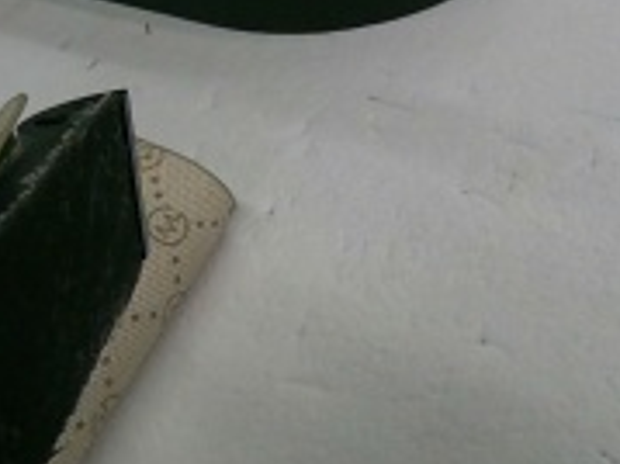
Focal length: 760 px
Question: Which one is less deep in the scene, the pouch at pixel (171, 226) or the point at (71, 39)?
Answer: the pouch at pixel (171, 226)

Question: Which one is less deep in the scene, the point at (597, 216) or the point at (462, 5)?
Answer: the point at (597, 216)

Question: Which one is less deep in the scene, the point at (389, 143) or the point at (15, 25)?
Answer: the point at (389, 143)

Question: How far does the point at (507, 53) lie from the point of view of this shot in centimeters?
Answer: about 20.0 centimetres

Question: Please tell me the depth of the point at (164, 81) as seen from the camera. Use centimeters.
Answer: about 21.3 centimetres

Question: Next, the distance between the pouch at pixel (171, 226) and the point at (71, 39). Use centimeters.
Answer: about 10.2 centimetres

